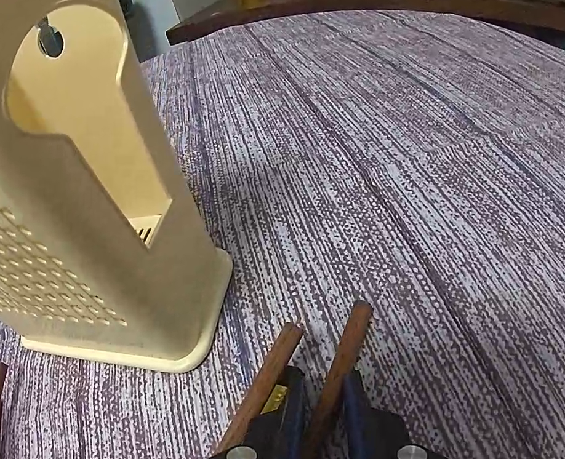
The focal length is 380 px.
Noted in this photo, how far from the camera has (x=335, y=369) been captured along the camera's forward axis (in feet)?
0.39

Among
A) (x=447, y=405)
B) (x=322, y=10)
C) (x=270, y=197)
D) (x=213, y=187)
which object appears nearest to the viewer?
(x=447, y=405)

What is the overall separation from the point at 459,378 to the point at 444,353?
0.01 meters

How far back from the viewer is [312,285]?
0.15 m

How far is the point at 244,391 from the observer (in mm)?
130

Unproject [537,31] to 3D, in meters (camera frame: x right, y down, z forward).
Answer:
(0.400, -0.352, 0.459)

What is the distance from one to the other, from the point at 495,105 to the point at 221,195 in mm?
190

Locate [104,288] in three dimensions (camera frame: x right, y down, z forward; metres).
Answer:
(-0.054, 0.016, 0.105)

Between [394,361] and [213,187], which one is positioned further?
[213,187]

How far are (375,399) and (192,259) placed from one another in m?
0.09

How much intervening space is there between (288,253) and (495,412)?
4.31 inches

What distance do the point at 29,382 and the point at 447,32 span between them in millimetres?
454

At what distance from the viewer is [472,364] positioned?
0.11 m

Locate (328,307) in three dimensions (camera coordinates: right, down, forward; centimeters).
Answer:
(1.8, 3.1, 14.6)

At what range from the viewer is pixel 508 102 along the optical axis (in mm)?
222

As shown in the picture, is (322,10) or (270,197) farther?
(322,10)

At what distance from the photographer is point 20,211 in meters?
0.08

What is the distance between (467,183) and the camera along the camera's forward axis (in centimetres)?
17.5

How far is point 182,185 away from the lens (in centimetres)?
13.9

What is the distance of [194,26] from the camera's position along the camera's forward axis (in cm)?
68.4

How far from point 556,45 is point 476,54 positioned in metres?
0.37

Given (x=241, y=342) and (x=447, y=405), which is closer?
(x=447, y=405)

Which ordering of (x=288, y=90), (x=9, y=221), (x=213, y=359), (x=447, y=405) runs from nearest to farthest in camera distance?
(x=9, y=221) → (x=447, y=405) → (x=213, y=359) → (x=288, y=90)
